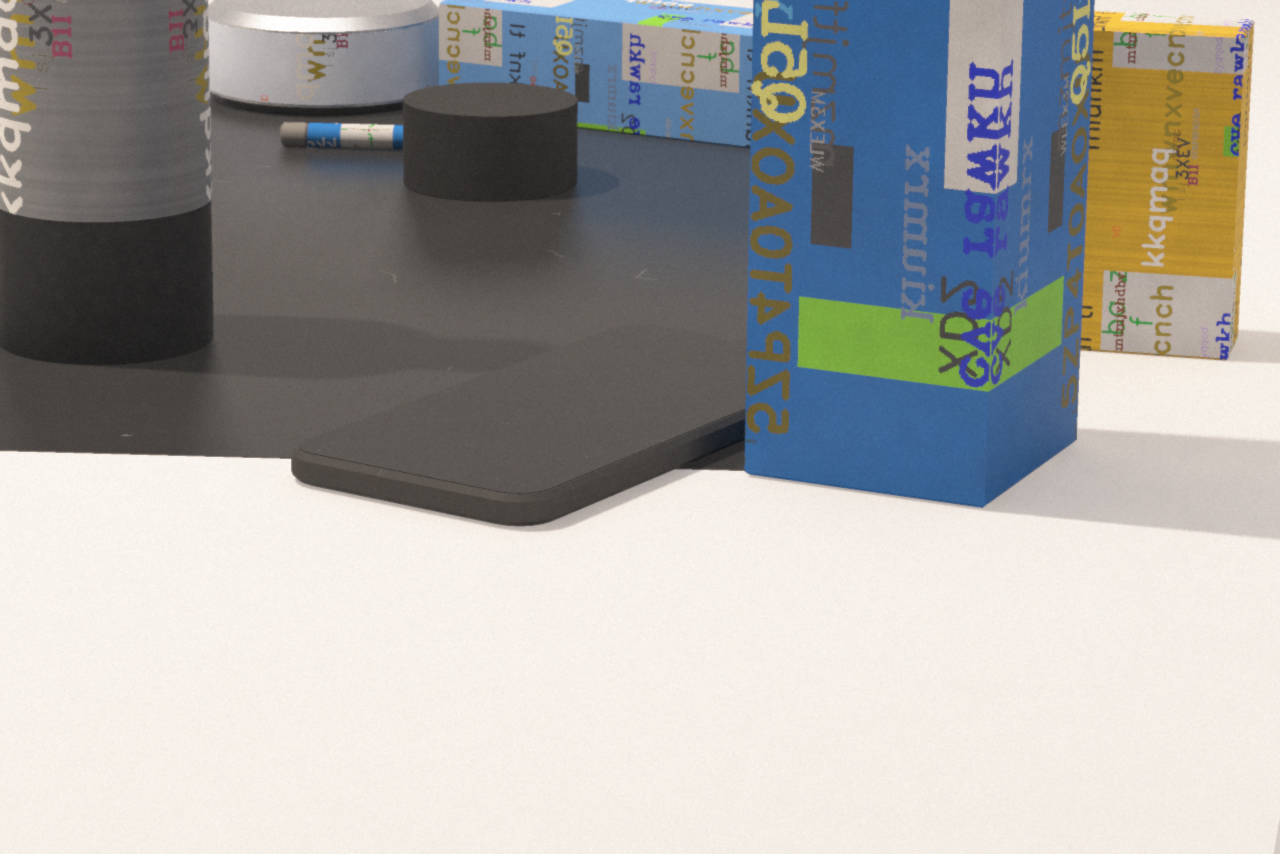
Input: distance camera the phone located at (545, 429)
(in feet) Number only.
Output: 3
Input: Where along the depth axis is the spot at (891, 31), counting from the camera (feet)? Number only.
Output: 3
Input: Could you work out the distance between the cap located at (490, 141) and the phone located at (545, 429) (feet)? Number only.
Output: 1
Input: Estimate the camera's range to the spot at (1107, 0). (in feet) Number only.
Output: 6
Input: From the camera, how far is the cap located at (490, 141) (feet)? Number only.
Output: 4
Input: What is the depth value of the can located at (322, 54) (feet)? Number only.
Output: 5
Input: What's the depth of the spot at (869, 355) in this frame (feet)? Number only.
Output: 3
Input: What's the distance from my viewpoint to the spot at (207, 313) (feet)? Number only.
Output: 4
